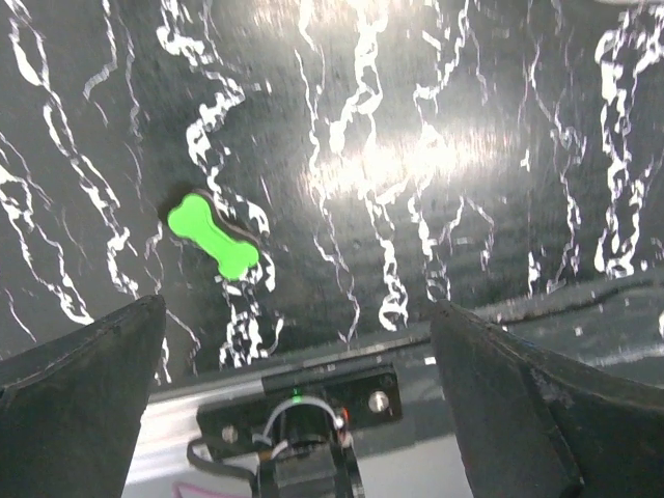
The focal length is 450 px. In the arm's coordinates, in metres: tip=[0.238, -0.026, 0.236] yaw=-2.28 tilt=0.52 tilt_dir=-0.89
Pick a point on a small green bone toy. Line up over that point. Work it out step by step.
Small green bone toy: at (192, 218)
Going straight down, the gripper lands at: (268, 176)
Gap right in the image ≈ -0.059 m
Gap up in the image ≈ -0.027 m
Image right, in the arm's axes = (cos(yaw), sin(yaw)) = (cos(-2.28), sin(-2.28)) = (-0.651, -0.759)
Image up, in the arm's axes = (-sin(yaw), cos(yaw)) = (0.759, -0.651)
Move = gap right × image right + gap up × image up = -0.059 × (-0.651, -0.759) + (-0.027) × (0.759, -0.651) = (0.018, 0.062) m
New position = tip + move = (0.238, -0.026) + (0.018, 0.062) = (0.256, 0.036) m
Length of the move = √(0.018² + 0.062²) = 0.065 m
Lined up before moving (within 0.02 m)? 0.065 ≥ 0.02, so no
